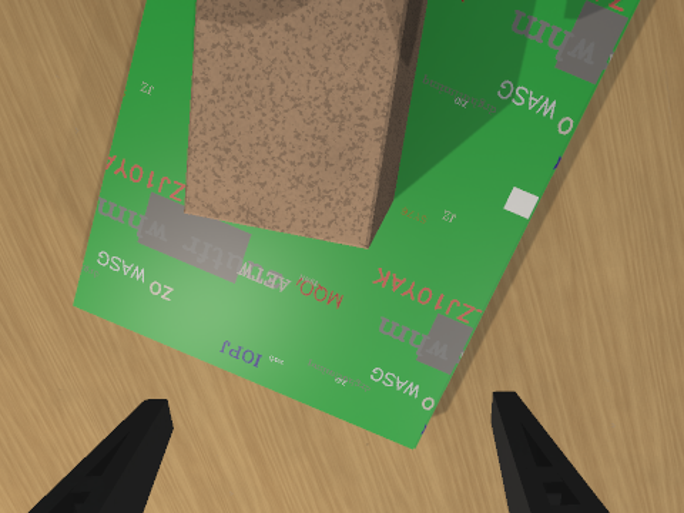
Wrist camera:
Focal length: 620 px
Input: How much distance separates the camera from the box located at column 301, row 113?
Output: roughly 143 millimeters
Input: Does the book located at column 426, row 252 lie beyond 100 millimeters of the camera?
Output: yes
Input: Find the depth of the spot at pixel column 301, row 56.
Output: roughly 139 millimeters
Input: Determine whether the spot at pixel column 118, row 217 or the spot at pixel column 230, row 126 is closer to the camera.
Output: the spot at pixel column 230, row 126
Input: Who's farther from the camera here, the spot at pixel column 71, row 433 or the spot at pixel column 3, row 86?
Output: the spot at pixel column 71, row 433
